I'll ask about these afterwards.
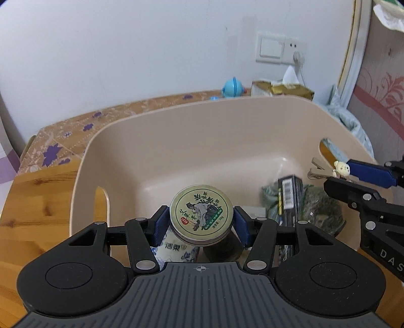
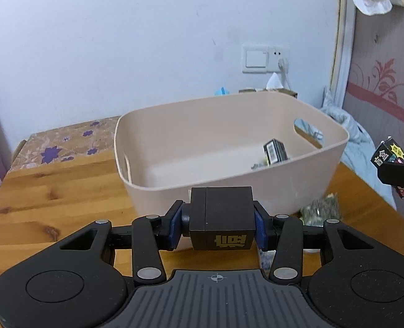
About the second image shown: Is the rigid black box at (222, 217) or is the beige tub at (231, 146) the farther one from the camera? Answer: The beige tub.
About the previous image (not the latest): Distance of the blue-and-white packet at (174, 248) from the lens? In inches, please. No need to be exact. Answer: ~7 inches.
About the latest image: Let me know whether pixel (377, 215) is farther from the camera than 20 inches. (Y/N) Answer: N.
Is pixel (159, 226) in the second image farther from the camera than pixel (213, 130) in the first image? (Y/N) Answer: N.
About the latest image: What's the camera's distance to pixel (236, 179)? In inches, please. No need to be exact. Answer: ~8 inches.
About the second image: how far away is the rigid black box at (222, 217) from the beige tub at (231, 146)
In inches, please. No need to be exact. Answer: ~13 inches.
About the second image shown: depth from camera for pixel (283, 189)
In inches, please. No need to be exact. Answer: ~10 inches.
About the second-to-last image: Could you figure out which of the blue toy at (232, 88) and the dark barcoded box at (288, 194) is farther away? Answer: The blue toy.
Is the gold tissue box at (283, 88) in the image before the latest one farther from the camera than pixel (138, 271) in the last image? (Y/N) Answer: Y.
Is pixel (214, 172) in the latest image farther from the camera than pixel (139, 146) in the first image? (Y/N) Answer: Y.
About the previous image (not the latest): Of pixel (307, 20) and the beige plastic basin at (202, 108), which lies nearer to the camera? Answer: The beige plastic basin at (202, 108).
